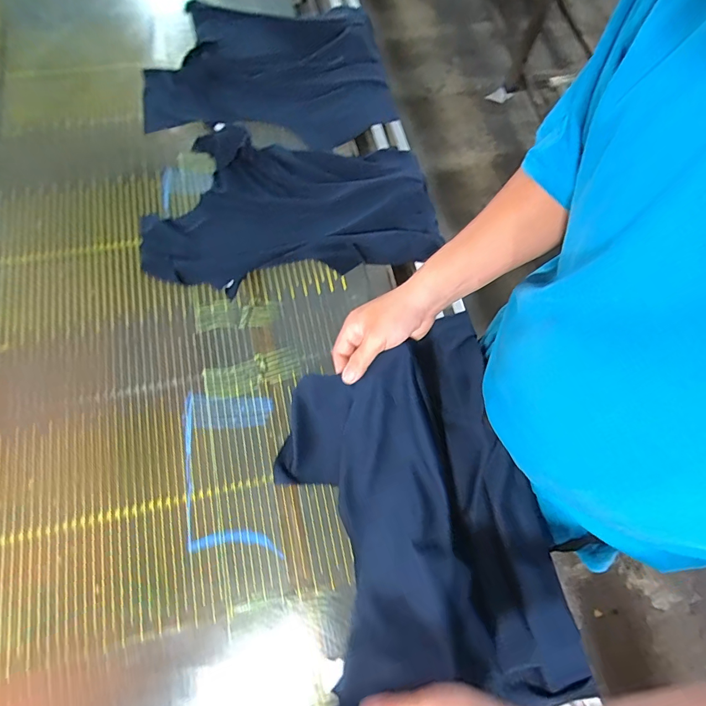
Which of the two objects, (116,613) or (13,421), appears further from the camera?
(13,421)

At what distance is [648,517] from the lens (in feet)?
0.960

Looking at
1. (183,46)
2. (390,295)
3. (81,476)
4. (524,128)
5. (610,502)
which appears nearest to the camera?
(610,502)

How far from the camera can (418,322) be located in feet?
1.521

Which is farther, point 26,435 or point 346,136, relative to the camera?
point 346,136

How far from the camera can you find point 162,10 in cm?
77.7

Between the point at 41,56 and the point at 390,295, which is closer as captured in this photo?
the point at 390,295

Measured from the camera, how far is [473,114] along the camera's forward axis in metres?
1.747

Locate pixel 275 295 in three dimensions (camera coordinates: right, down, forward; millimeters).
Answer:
(-116, -86, 628)

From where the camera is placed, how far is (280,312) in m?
0.617

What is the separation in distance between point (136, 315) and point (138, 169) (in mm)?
316

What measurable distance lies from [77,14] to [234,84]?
36.8cm

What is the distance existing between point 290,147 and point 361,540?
2.049 ft

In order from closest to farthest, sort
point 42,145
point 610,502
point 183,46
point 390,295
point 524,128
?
point 610,502, point 390,295, point 42,145, point 183,46, point 524,128

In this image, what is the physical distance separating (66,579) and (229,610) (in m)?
0.194

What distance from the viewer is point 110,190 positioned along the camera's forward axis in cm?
66.2

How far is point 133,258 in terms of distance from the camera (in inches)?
25.08

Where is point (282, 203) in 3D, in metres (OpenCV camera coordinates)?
(-0.112, -0.238, 0.666)

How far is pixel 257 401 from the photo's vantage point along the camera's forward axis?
572mm

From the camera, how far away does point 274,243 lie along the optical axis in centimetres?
64.7

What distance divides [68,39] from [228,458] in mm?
777

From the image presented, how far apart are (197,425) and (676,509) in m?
0.516

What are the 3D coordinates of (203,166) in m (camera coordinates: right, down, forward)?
(-0.245, -0.306, 0.691)
